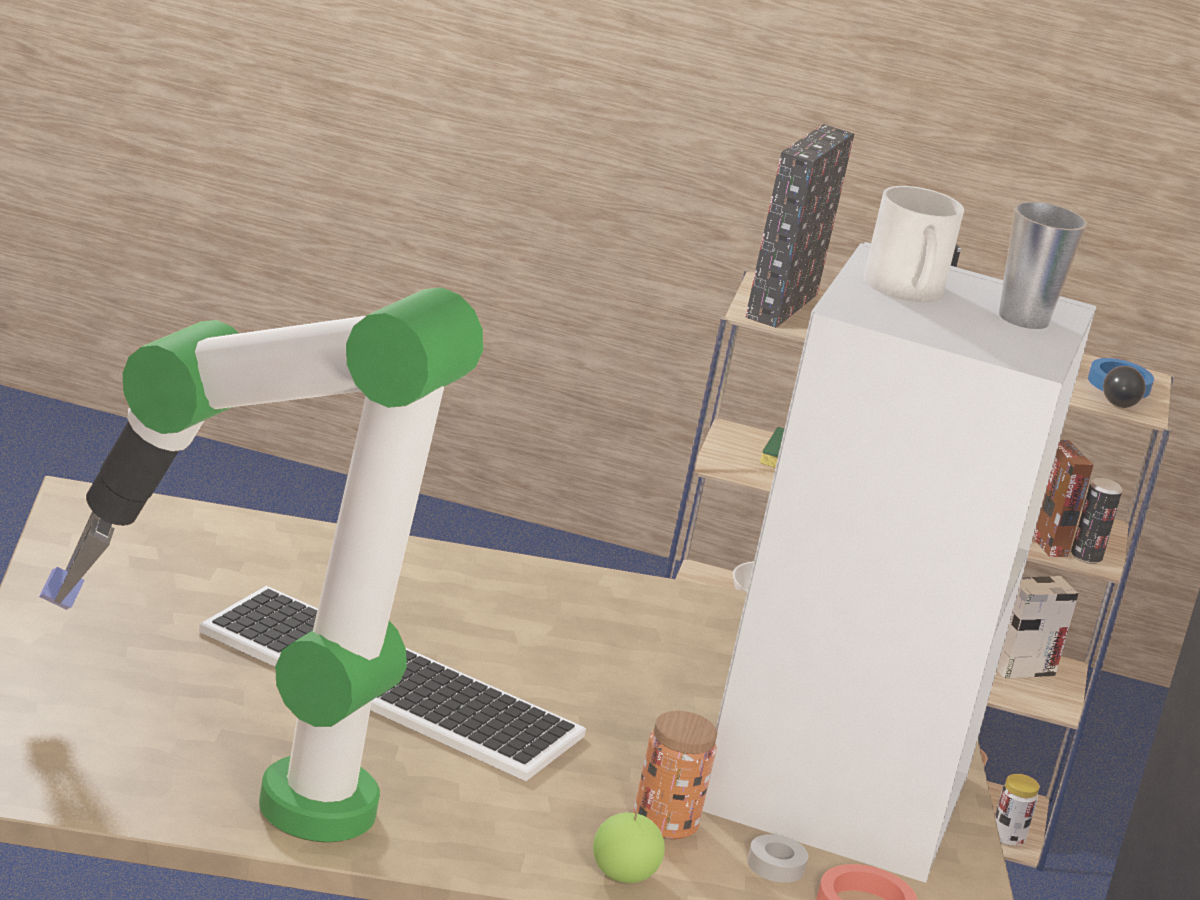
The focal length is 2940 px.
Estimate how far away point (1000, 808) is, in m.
4.974
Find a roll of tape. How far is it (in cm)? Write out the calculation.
Pixel: (770, 862)
Edge pixels: (749, 851), (805, 865)
Apparent size = √((805 − 749)² + (865 − 851)²) = 58 px
Actual size ≈ 6.0 cm
Depth = focal length × actual size / apparent size = 2940 × 6.0 / 58 = 304.1 cm
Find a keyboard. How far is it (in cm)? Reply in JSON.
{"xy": [420, 692], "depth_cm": 324.9}
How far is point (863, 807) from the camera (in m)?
3.105
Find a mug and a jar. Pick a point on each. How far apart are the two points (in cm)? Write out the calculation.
Mug: at (913, 243), depth ≈ 297.9 cm
Jar: at (677, 773), depth ≈ 305.9 cm
Offset in the image plane ≈ 59.6 cm
Depth offset = 305.9 − 297.9 = 8.0 cm
Straight-line distance = √(offset in the image plane² + depth offset²) = √(59.6² + 8.0²) = 60.1 cm
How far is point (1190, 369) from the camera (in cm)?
539.4
